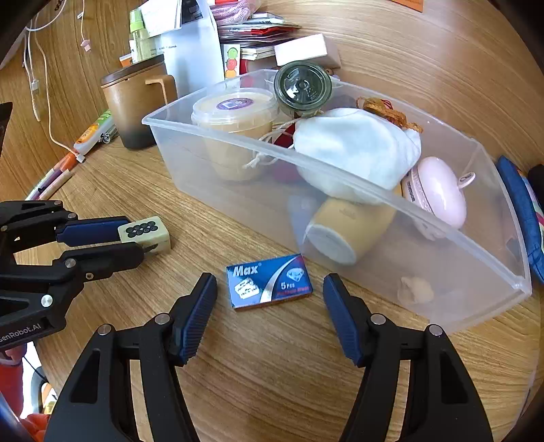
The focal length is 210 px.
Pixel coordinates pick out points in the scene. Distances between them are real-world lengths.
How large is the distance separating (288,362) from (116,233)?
142 mm

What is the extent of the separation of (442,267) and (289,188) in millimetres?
80

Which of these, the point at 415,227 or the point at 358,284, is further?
the point at 358,284

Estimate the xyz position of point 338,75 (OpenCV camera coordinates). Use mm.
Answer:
(109, -236, 254)

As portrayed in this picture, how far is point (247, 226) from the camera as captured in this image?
0.15 metres

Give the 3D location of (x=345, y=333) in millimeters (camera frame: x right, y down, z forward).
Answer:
(33, 46, 78)

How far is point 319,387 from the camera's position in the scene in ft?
0.29

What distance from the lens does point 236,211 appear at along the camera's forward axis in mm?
144

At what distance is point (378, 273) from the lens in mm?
102

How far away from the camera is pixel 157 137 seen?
12.7 centimetres

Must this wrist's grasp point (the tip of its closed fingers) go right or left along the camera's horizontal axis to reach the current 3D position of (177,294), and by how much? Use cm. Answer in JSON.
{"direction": "left", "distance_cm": 6.0}

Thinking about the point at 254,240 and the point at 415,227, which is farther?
the point at 254,240

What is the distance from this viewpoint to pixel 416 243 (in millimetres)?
70

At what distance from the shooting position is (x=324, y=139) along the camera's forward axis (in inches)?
5.33

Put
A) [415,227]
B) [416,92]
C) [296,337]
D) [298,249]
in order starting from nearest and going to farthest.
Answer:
[415,227] < [296,337] < [298,249] < [416,92]

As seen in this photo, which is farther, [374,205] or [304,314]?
[304,314]

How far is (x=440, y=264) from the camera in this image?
6.7 centimetres

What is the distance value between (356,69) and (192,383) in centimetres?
39.7

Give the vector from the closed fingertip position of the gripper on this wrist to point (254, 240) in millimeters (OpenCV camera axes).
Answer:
(-11, -26, 17)

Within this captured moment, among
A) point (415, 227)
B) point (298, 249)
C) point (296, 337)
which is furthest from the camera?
point (298, 249)

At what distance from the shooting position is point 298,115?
142 mm

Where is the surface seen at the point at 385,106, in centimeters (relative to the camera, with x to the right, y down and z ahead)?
(8.9, -9.1, 12.3)

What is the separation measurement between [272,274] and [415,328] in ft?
0.35

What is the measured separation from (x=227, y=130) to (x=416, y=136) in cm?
14.5

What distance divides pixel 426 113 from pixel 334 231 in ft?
0.54

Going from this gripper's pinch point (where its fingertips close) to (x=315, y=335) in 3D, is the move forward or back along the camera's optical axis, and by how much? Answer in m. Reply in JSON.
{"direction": "back", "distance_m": 0.022}

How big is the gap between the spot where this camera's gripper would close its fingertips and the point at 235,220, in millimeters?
56
